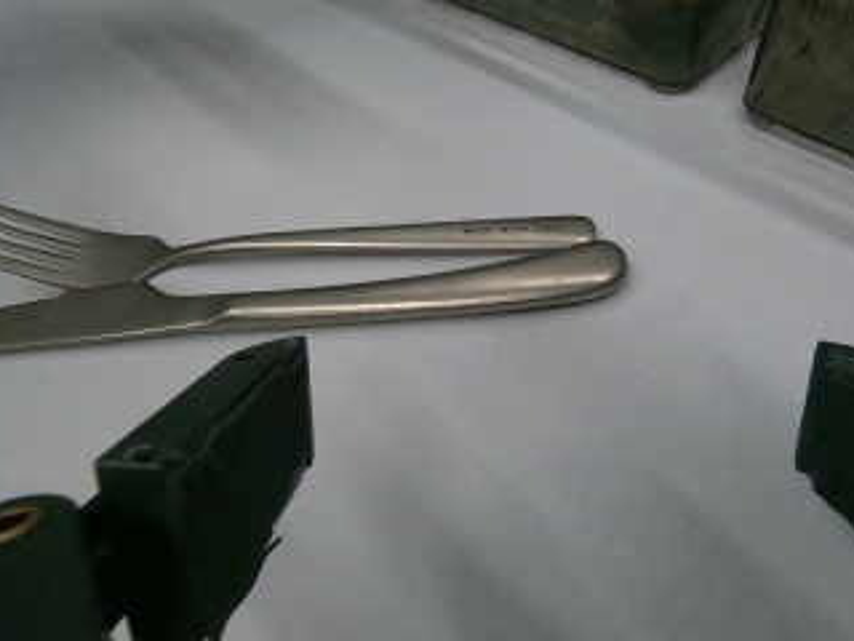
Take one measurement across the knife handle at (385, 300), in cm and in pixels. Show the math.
Actual size ≈ 11.2 cm
Edges: (209, 326), (626, 266)
Size in the image = √((626 - 209)² + (326 - 266)²) = 421 px
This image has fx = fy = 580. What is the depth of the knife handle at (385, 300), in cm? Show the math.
Depth = focal length × actual size / size in the image = 580 × 11.2 / 421 = 15.4 cm
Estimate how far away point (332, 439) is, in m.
0.134
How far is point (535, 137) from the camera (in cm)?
19.9
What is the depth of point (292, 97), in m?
0.229
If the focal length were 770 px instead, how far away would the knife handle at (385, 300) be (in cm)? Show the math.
Depth = focal length × actual size / size in the image = 770 × 11.2 / 421 = 20.5 cm
